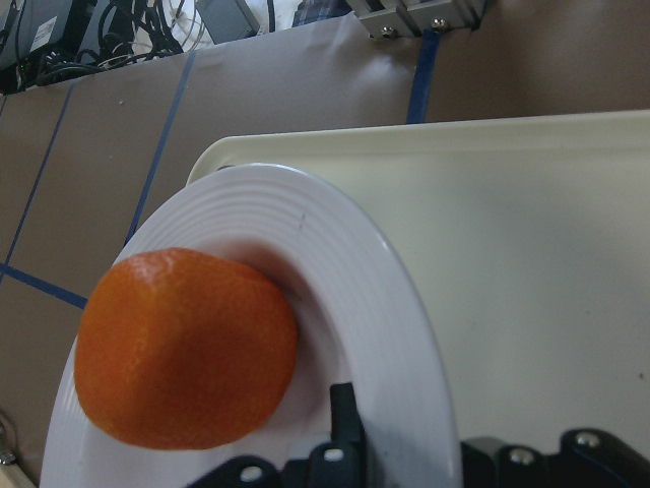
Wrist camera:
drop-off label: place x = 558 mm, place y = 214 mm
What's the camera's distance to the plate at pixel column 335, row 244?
5 in

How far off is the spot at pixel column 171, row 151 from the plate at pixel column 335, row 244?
12 in

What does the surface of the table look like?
It is a brown surface marked with strips of blue tape.

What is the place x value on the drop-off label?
The place x value is 558 mm.

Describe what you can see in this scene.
A round orange object, which looks like an orange fruit or a toy version of one, sits on a white plate next to a cream-colored tray. Black gripper parts show at the bottom edge, and the brown table under everything has blue tape lines on it. Cables and some equipment are visible in the upper left.

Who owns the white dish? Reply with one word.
Unknown

